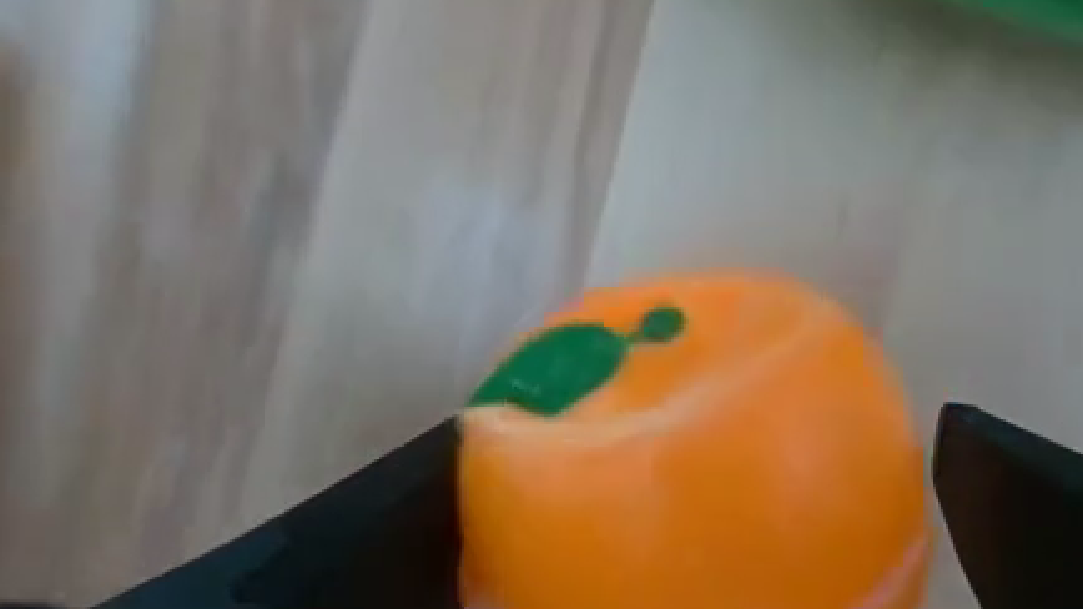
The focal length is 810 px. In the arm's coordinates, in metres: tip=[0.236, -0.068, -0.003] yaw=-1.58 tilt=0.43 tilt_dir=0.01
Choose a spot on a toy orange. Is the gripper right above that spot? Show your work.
Toy orange: pixel (692, 460)
Where the gripper would land: (706, 446)
Offset right in the image ~ -0.003 m
Offset up in the image ~ 0.002 m
Image right, in the arm's axes = (cos(yaw), sin(yaw)) = (cos(-1.58), sin(-1.58)) = (-0.009, -1.000)
Image up, in the arm's axes = (-sin(yaw), cos(yaw)) = (1.000, -0.009)
Move = offset right * image right + offset up * image up = -0.003 * (-0.009, -1.000) + 0.002 * (1.000, -0.009) = (0.002, 0.003) m
New position = tip + move = (0.236, -0.068) + (0.002, 0.003) = (0.238, -0.065) m
Length of the move = sqrt(0.002**2 + 0.003**2) = 0.004 m
Lined up (within 0.02 m)? 0.004 < 0.02, so yes
